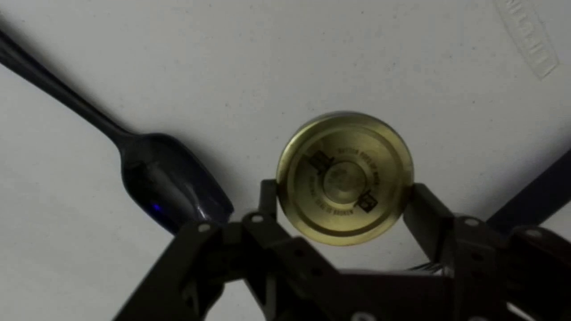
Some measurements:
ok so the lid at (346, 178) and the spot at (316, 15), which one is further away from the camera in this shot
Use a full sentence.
Between the lid at (346, 178) and the spot at (316, 15), the more distant from the lens is the spot at (316, 15).
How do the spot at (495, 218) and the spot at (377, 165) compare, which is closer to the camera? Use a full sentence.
From the camera's viewpoint, the closer of the spot at (495, 218) and the spot at (377, 165) is the spot at (377, 165).
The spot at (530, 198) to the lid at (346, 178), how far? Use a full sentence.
A string stretched from the spot at (530, 198) to the lid at (346, 178) would measure 16.0 cm.
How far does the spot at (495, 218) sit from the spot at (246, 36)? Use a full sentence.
The distance separating the spot at (246, 36) and the spot at (495, 218) is roughly 21.2 cm.
